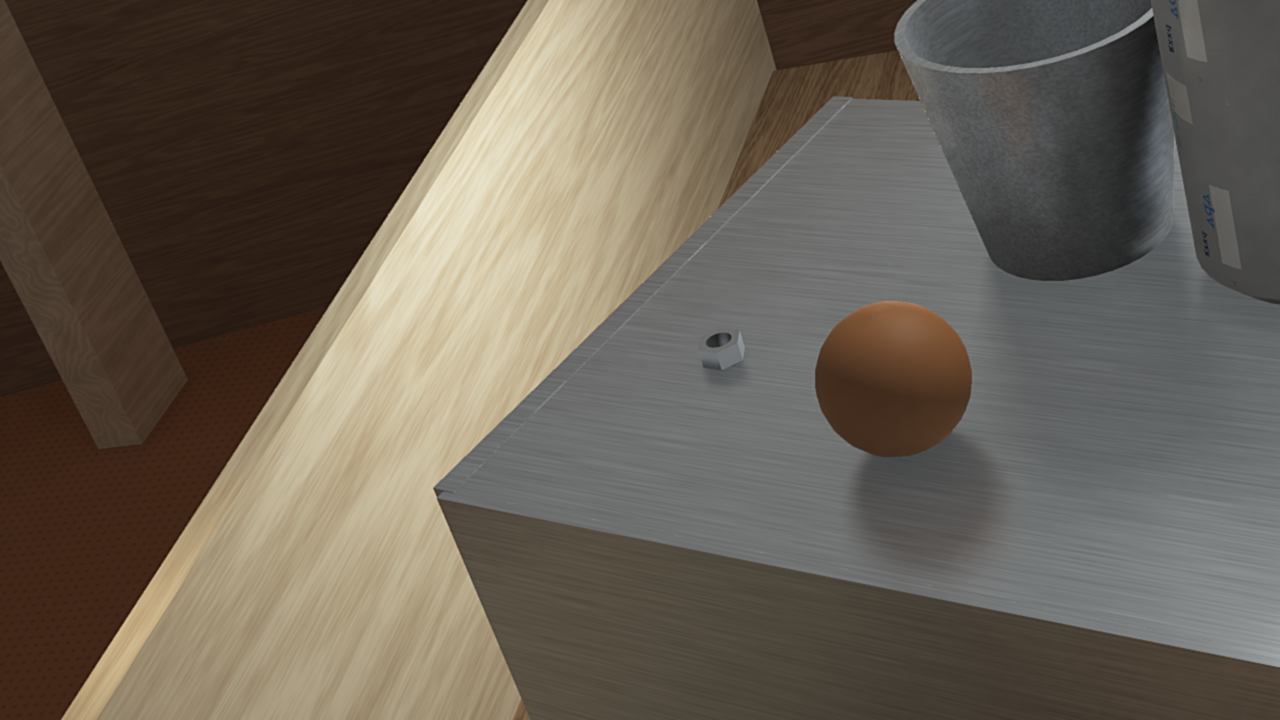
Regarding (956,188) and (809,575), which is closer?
(809,575)

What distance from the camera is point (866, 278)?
2.161 feet

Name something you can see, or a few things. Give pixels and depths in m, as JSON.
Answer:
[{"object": "nut", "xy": [721, 348], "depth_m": 0.635}, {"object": "ball", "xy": [893, 379], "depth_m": 0.545}]

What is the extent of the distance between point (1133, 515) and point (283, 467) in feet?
2.228

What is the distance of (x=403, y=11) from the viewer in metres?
3.384

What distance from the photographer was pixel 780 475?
0.581 metres

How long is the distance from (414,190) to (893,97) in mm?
758

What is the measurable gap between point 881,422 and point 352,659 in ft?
2.223

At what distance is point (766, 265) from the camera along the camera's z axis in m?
0.685

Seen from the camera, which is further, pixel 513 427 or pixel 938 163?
pixel 938 163

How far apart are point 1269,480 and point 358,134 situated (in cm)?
307.1

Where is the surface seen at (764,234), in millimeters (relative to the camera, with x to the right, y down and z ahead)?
(42, -43, 703)

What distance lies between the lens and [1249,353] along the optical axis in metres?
0.565

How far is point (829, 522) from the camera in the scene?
55.6 centimetres

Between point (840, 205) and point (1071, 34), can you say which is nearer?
point (1071, 34)

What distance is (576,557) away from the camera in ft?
1.964

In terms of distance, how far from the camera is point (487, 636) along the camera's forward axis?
4.382 ft

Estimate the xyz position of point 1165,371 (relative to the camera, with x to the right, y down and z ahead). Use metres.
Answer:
(0.145, 0.003, 0.569)
